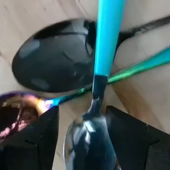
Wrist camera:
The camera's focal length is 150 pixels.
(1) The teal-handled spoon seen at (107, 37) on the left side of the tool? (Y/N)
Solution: N
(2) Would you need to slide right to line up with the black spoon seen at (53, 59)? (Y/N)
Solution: N
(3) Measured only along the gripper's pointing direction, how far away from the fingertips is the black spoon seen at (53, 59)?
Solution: Around 0.012 m
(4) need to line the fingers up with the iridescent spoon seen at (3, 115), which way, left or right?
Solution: Left
